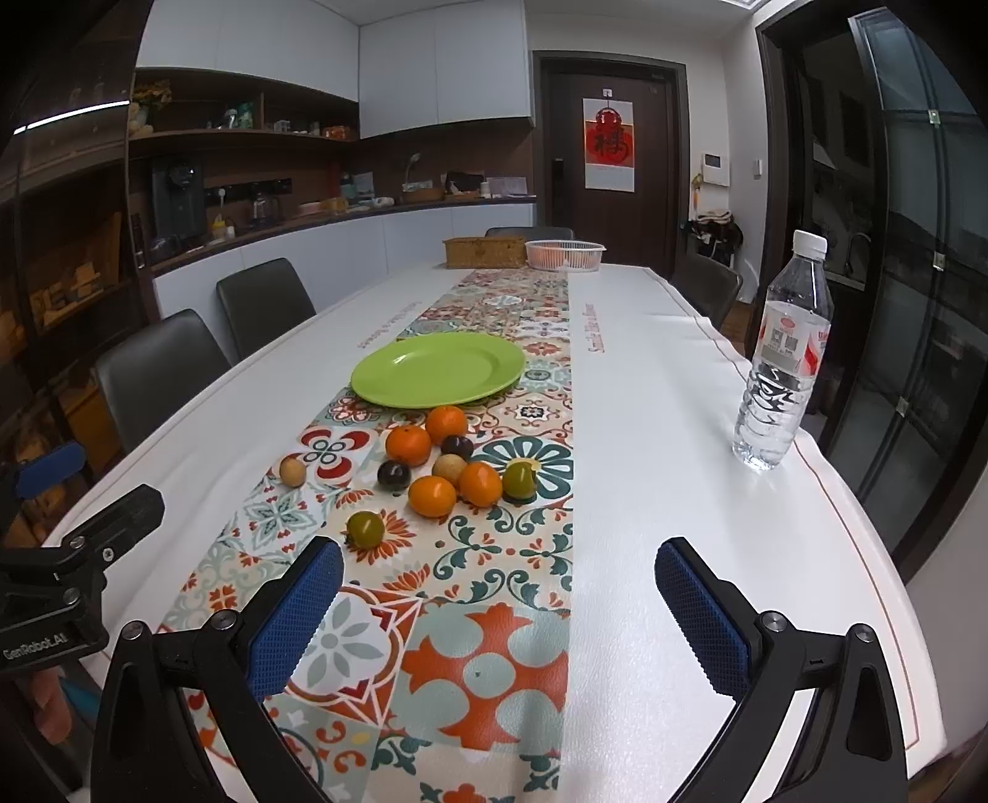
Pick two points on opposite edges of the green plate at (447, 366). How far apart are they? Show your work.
Actual size ≈ 21.5 cm
Edge pixels: (351, 379), (524, 360)
Apparent size = √((524 - 351)² + (379 - 360)²) = 174 px
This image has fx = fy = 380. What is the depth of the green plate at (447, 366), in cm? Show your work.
Distance from the camera = focal length × actual size / apparent size = 380 × 21.5 / 174 = 47.0 cm
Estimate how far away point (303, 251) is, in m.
1.316
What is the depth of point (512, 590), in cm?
22.3
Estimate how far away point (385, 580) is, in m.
0.230
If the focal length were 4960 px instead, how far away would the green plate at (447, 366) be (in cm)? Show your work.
Distance from the camera = focal length × actual size / apparent size = 4960 × 21.5 / 174 = 612.9 cm
